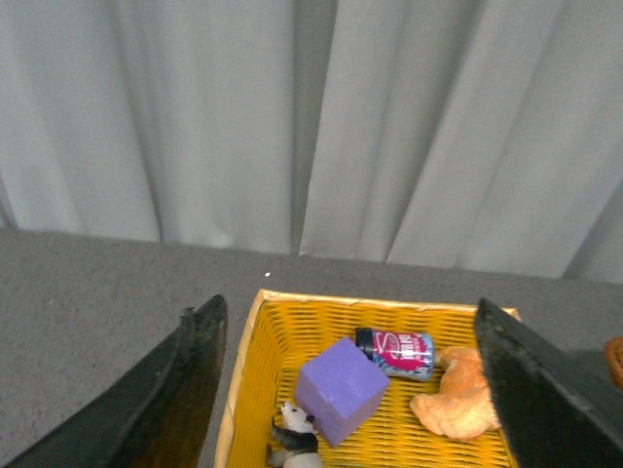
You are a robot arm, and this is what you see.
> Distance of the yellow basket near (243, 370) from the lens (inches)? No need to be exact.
approximately 13 in
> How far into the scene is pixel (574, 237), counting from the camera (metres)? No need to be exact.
approximately 0.52 m
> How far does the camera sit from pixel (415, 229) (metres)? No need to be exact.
approximately 0.51 m
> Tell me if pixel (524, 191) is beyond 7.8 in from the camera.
yes
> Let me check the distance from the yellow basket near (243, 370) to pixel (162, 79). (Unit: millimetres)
approximately 316 mm
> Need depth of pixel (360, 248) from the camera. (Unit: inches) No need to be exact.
approximately 21 in
